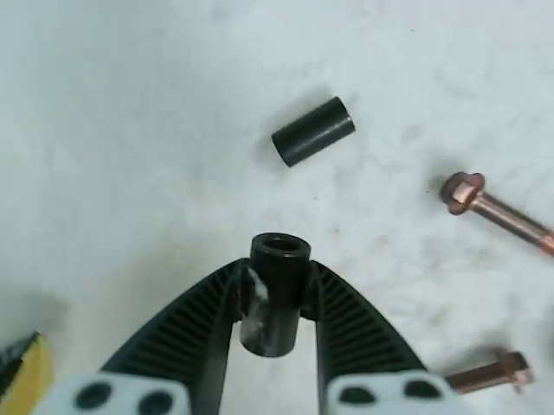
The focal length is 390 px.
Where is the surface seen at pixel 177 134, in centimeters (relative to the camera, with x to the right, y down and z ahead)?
(-5.1, -3.5, 18.6)

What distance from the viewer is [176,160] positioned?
0.620 ft

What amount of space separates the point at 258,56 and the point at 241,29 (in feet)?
0.045

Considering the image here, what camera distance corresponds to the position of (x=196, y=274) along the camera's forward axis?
0.199 metres

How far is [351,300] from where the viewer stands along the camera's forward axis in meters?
0.108

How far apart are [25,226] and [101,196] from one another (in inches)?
1.89

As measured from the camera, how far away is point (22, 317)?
8.60 inches

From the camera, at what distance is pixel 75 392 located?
73 mm

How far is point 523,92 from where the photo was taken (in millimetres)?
162

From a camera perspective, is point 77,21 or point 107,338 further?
point 107,338

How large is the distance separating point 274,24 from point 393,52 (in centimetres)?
5.2

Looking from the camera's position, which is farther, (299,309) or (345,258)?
(345,258)

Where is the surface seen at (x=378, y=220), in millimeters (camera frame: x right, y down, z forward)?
(44, 6, 181)

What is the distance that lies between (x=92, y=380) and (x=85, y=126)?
0.494 ft

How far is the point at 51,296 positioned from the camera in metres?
0.213

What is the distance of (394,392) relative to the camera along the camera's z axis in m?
0.075

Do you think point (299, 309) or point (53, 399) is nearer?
point (53, 399)
